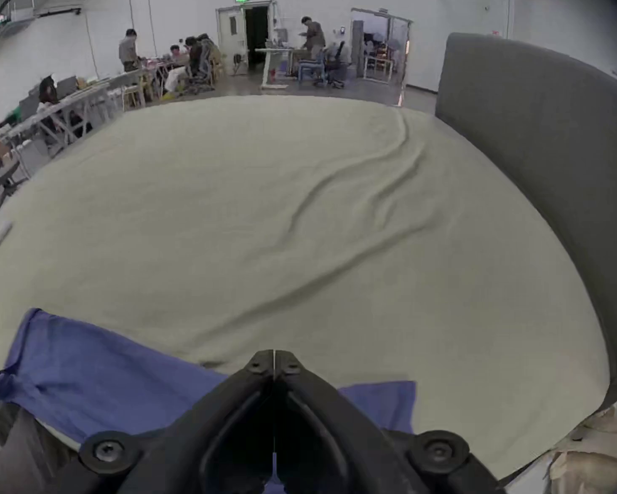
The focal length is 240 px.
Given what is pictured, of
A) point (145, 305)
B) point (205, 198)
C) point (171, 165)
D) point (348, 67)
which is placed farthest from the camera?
point (348, 67)

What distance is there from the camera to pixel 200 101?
1.035 m

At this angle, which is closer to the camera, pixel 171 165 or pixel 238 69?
pixel 171 165

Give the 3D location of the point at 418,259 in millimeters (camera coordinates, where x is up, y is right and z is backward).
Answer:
(-19, 172, -351)

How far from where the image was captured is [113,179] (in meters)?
0.476

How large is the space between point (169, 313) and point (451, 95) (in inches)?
54.80

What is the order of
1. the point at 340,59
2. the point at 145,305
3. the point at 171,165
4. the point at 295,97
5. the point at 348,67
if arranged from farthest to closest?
the point at 348,67 → the point at 340,59 → the point at 295,97 → the point at 171,165 → the point at 145,305

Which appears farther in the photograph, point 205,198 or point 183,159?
point 183,159

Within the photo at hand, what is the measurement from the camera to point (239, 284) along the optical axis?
29.9 centimetres

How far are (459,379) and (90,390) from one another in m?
0.429

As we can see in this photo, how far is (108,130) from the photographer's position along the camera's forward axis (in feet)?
2.677

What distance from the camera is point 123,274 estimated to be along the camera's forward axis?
0.287m

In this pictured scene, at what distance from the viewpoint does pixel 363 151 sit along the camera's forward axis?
2.004 ft

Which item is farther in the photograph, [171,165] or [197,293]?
[171,165]

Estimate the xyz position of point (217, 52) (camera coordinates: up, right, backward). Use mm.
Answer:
(4341, -1820, -3865)

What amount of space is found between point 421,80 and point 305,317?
7.923m

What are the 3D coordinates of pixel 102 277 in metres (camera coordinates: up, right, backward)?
(-0.049, -0.317, -0.276)

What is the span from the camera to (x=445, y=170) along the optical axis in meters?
0.597

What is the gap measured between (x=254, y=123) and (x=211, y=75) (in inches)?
191.02

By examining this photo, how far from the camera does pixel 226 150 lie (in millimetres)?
576

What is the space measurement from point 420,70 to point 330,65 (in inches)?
145.40

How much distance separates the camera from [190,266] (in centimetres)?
31.2

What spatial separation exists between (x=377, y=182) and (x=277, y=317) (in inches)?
14.52
